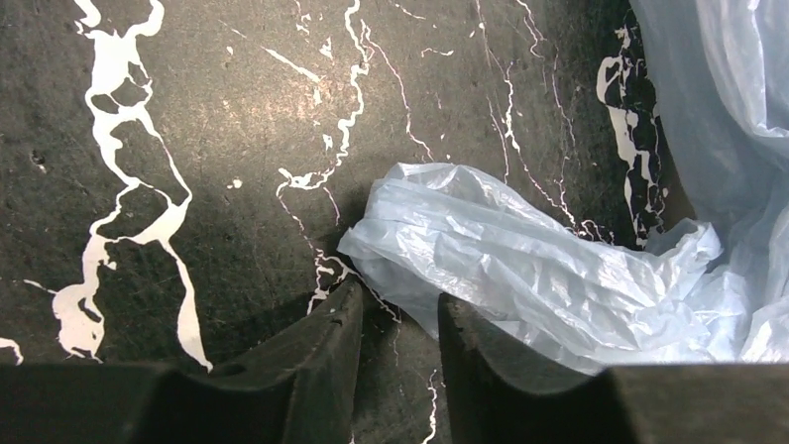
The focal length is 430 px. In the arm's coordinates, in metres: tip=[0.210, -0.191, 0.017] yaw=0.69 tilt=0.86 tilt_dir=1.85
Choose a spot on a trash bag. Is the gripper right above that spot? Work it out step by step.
Trash bag: at (717, 296)
Spot straight below the gripper: (397, 292)
Error right in the image ≈ 0.125 m
Error up in the image ≈ -0.007 m
Image right, in the arm's axes = (cos(yaw), sin(yaw)) = (cos(0.69), sin(0.69)) = (0.771, 0.637)
Image up, in the arm's axes = (-sin(yaw), cos(yaw)) = (-0.637, 0.771)
Move = error right * image right + error up * image up = 0.125 * (0.771, 0.637) + (-0.007) * (-0.637, 0.771) = (0.101, 0.074) m
Goal = tip + move = (0.210, -0.191) + (0.101, 0.074) = (0.311, -0.117) m
Distance to move = sqrt(0.101^2 + 0.074^2) = 0.125 m
Lined up (within 0.02 m)? 0.125 >= 0.02, so no
